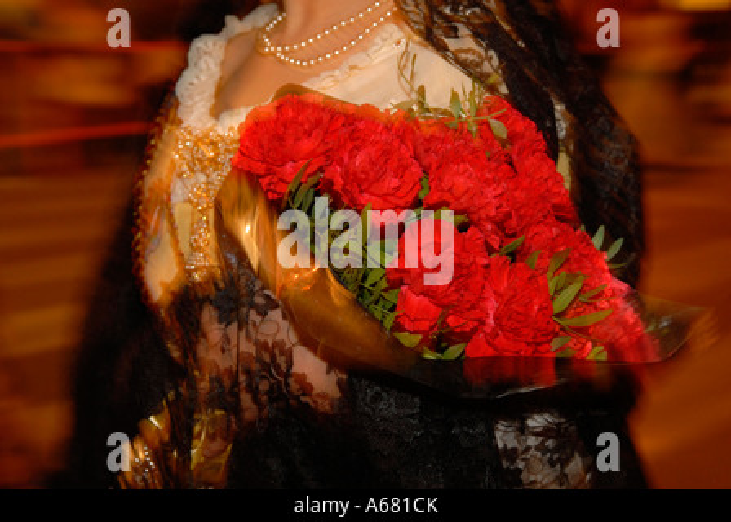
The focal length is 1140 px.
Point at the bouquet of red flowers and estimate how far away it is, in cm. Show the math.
Location: (443, 227)
Edge pixels: (243, 123), (655, 348)
Span in pixels = sqrt((655 - 243)^2 + (348 - 123)^2) = 469 px
True span ≈ 37.1 cm
Distance = focal length * true span / span in pixels = 1140 * 37.1 / 469 = 90.2 cm
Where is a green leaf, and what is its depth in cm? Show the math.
Location: (584, 318)
Edge pixels: (560, 323), (611, 314)
Span in pixels = sqrt((611 - 560)^2 + (323 - 314)^2) = 52 px
True span ≈ 4.1 cm
Distance = focal length * true span / span in pixels = 1140 * 4.1 / 52 = 89.9 cm
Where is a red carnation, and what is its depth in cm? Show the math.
Location: (286, 141)
Edge pixels: (248, 172), (330, 108)
Span in pixels = sqrt((330 - 248)^2 + (172 - 108)^2) = 104 px
True span ≈ 8.3 cm
Distance = focal length * true span / span in pixels = 1140 * 8.3 / 104 = 91.0 cm
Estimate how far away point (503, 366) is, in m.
0.862
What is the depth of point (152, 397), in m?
1.152
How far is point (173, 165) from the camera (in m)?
1.152
